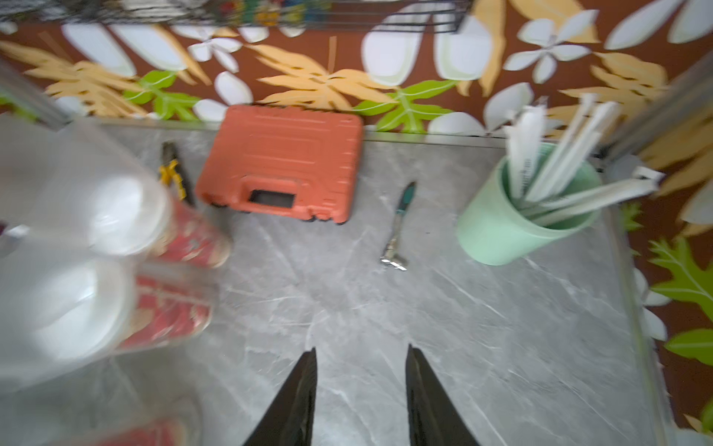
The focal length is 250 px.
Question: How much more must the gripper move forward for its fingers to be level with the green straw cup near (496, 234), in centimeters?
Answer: 21.7 cm.

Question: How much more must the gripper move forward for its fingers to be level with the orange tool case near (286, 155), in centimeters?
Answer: 37.1 cm.

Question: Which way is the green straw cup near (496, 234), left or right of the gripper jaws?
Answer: Right.

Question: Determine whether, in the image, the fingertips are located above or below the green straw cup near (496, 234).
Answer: Below.

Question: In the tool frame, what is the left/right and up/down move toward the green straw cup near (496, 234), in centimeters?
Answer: Right by 17.7 cm and down by 6.7 cm.

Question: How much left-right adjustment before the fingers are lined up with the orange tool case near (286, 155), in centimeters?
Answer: Left by 12.3 cm.

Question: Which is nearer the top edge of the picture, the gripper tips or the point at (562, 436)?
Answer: The gripper tips.

